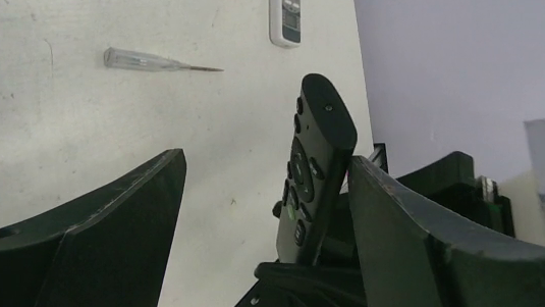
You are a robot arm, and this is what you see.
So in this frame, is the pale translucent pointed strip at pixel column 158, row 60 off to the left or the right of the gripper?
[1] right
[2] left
[2]
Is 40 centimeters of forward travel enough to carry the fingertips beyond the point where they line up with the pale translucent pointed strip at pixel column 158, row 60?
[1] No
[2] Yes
[2]
